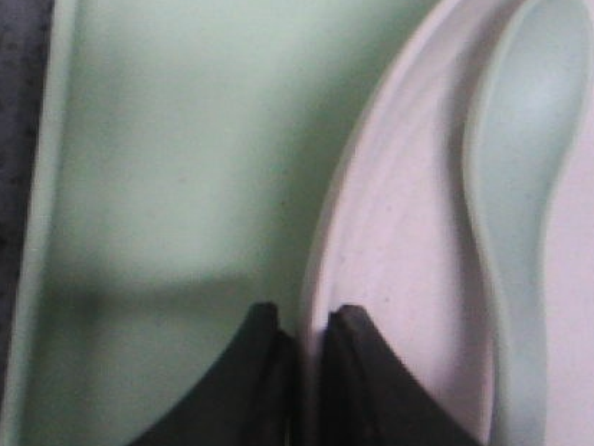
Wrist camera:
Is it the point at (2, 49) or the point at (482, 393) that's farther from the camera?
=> The point at (482, 393)
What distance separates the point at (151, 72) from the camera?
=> ~5.3 inches
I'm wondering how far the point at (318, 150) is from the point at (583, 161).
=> ~3.3 inches
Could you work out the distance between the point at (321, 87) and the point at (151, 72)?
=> ~1.5 inches
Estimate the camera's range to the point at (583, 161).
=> ~7.6 inches
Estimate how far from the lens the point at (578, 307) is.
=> ~7.4 inches
